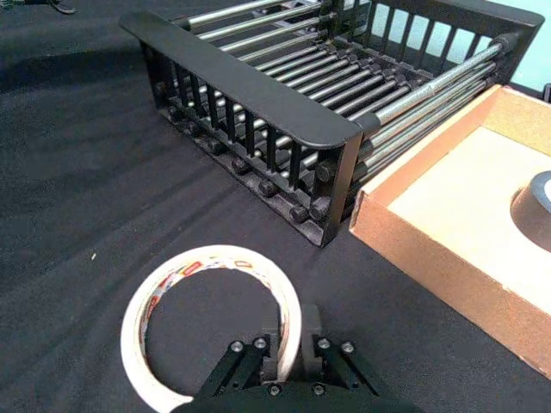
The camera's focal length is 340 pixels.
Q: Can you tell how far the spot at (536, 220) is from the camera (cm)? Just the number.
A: 21.9
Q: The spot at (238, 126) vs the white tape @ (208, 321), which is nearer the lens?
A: white tape @ (208, 321)
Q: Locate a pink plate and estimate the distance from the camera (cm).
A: No pink plate in this image
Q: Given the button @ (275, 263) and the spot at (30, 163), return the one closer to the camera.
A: Not visible
